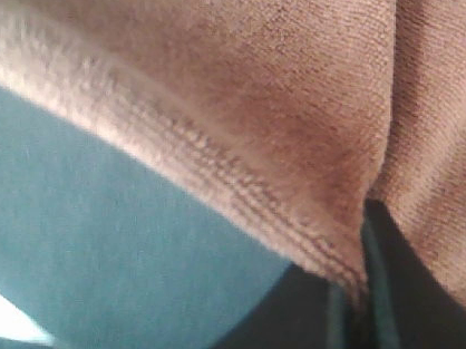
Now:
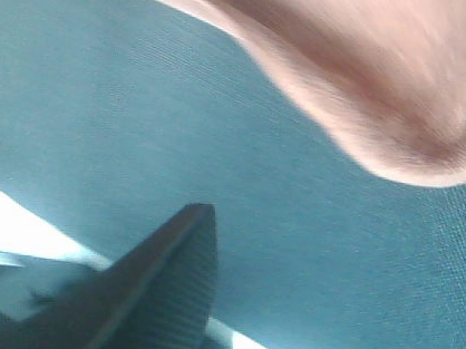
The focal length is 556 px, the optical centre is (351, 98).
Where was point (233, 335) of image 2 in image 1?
out of view
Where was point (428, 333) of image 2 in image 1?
out of view
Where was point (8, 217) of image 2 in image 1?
out of view
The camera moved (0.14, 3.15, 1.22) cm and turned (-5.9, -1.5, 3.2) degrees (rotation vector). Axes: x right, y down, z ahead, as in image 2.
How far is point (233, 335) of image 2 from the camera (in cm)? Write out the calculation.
Match in image 1: out of view, so can't triangulate
Depth by eye: about 31.6 cm
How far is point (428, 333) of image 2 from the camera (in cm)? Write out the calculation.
Match in image 1: out of view, so can't triangulate
Depth by eye: about 27.5 cm
